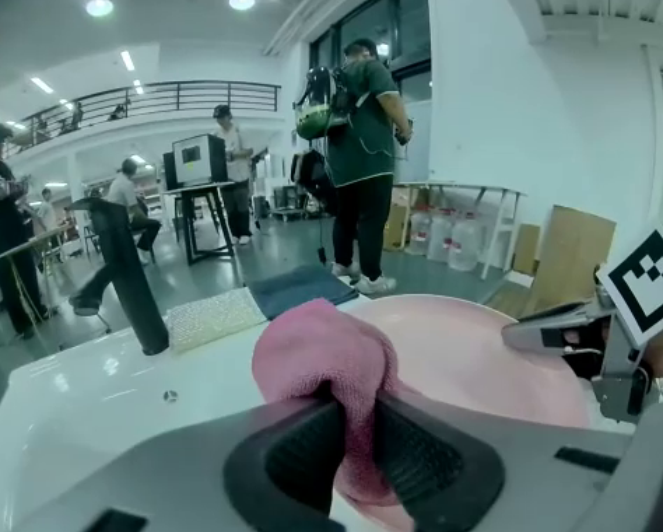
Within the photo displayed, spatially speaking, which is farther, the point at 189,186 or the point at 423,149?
the point at 423,149

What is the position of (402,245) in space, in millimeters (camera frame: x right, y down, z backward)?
(808, -244, -2359)

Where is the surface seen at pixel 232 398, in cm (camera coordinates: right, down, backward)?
(-10.4, 13.2, -18.6)

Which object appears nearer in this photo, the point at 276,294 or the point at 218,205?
the point at 276,294

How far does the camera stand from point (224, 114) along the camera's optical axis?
2.14 meters

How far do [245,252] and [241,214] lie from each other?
60.9 centimetres

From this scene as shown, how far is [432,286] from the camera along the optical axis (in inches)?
58.66

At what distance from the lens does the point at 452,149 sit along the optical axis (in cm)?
210.4

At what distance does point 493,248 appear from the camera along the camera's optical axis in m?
1.45

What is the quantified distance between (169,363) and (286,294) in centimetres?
18.9

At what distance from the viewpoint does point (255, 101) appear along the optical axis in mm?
4908

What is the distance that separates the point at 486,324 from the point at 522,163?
2.40 m

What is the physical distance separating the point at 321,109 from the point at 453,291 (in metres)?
1.45

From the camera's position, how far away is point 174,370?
21.2cm

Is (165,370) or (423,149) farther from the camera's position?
(423,149)

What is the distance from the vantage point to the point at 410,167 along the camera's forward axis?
115.92 inches

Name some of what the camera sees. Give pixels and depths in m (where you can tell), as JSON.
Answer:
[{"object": "pink cloth", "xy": [321, 349]}, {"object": "pink plate", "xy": [479, 364], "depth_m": 0.193}]

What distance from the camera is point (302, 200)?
4.76 m
